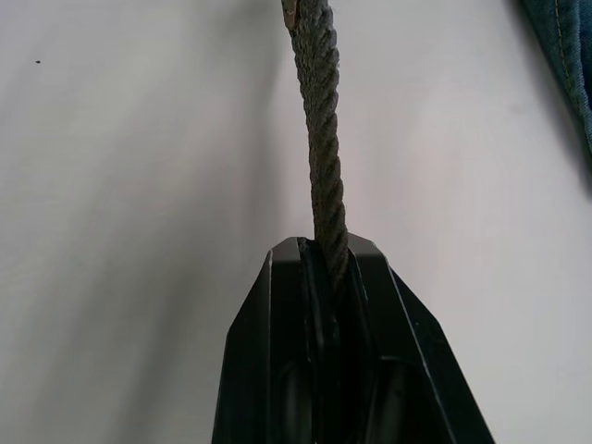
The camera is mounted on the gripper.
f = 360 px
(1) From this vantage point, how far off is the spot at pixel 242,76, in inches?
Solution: 5.9 inches
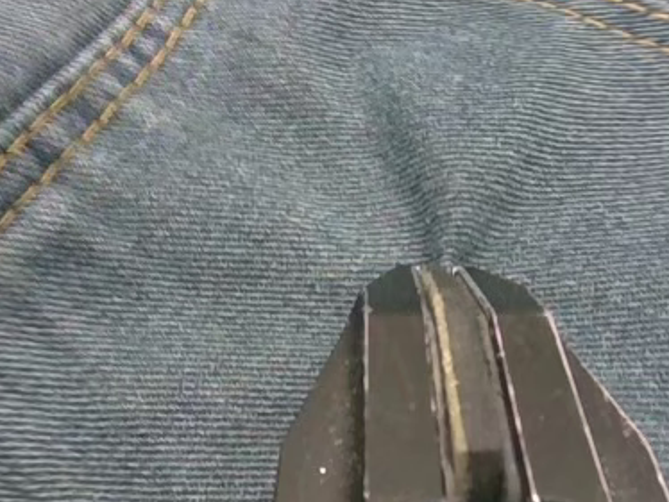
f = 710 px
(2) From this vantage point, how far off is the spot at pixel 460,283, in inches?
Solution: 3.0 inches
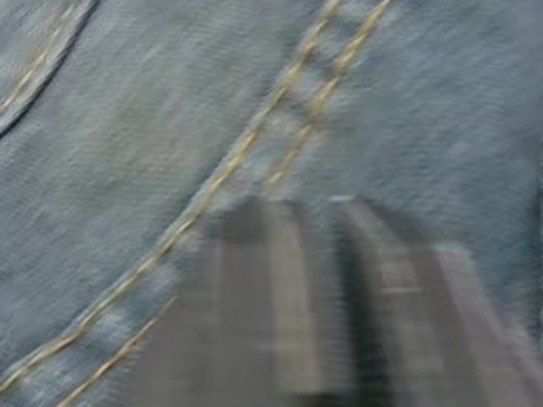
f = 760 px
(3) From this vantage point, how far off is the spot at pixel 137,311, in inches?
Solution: 3.7 inches
